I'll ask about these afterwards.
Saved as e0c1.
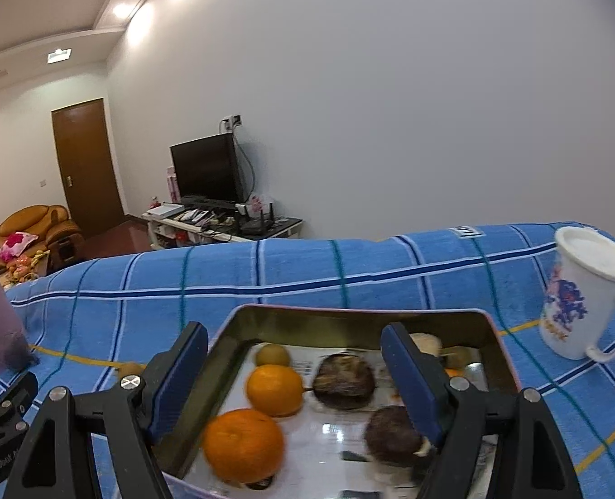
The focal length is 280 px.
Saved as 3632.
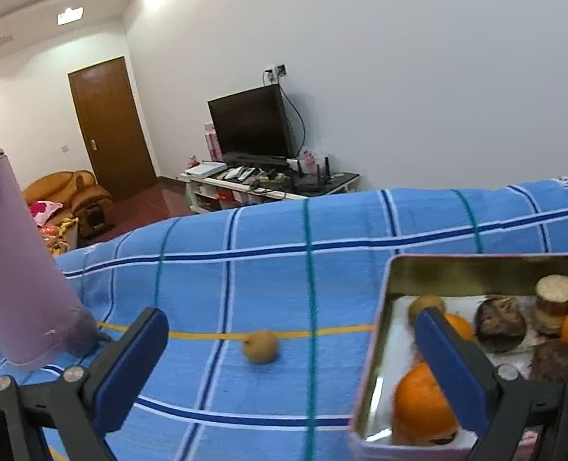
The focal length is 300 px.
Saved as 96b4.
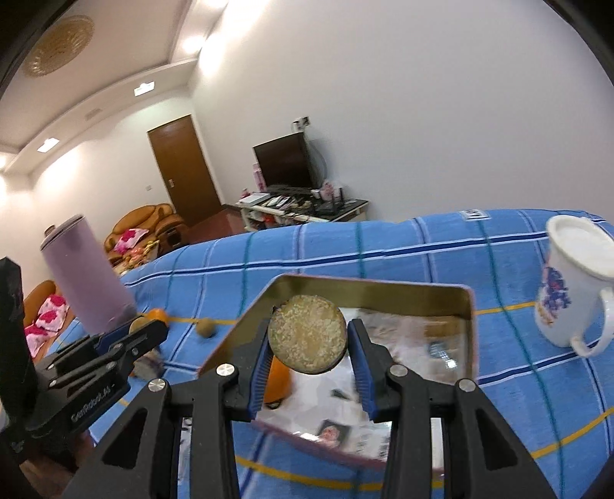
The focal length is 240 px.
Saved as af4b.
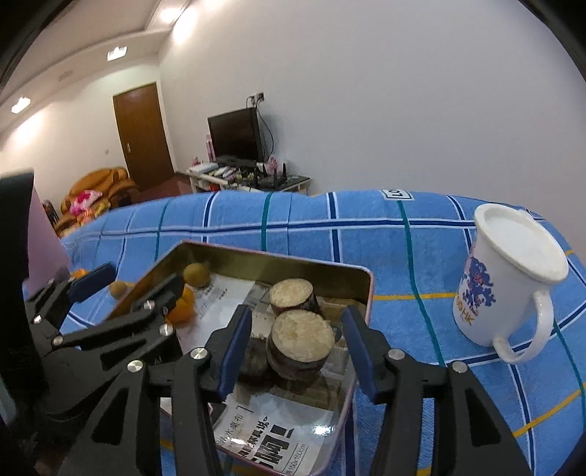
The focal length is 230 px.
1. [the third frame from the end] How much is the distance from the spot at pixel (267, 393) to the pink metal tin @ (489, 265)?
0.190 metres
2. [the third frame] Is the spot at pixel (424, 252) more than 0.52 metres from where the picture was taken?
no
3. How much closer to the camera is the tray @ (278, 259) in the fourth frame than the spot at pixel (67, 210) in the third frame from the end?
2.518 metres
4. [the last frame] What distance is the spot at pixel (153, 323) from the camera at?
0.099 metres
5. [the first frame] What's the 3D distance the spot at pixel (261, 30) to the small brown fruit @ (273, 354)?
1.742 metres
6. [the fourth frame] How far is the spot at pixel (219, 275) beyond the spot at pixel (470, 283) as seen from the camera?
0.102 metres
